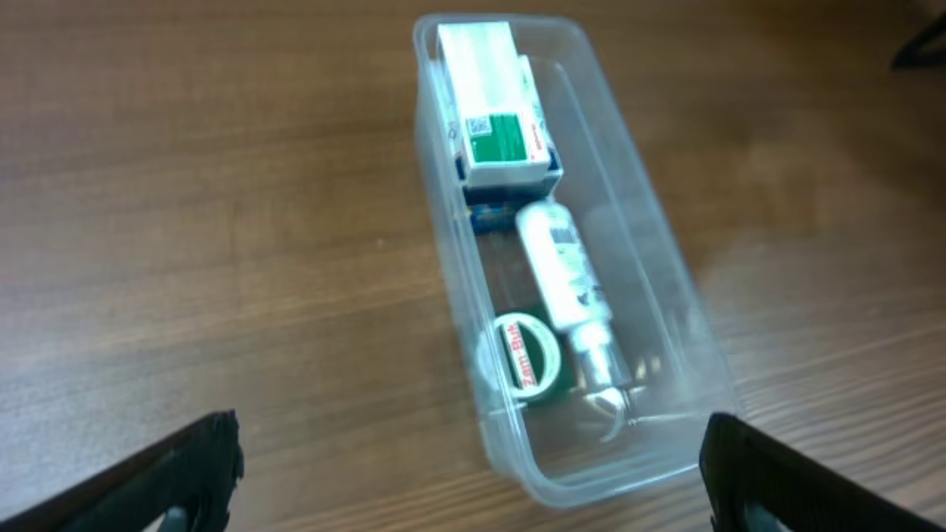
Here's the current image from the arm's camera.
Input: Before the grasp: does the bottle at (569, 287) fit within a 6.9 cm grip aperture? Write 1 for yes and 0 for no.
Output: 1
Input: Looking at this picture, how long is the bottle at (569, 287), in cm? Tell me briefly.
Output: I'd put the bottle at (569, 287) at 14.0 cm.
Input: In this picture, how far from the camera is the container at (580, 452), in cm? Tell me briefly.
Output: Depth: 32.7 cm.
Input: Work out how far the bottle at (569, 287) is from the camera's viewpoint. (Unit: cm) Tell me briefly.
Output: It's about 32.7 cm away.
